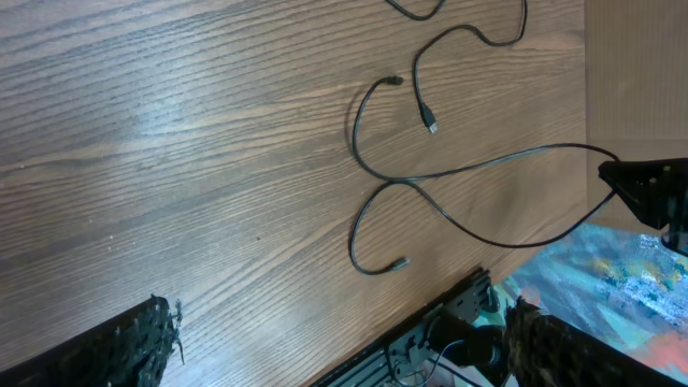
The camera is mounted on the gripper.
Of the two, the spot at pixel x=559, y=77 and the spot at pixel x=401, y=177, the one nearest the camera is the spot at pixel x=401, y=177.
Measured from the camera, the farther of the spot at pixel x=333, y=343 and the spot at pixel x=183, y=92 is the spot at pixel x=333, y=343.
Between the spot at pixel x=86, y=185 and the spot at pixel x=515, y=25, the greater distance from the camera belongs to the spot at pixel x=515, y=25.
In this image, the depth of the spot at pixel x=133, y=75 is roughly 0.316 m.
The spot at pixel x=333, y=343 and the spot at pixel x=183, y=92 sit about 0.367 m from each other.
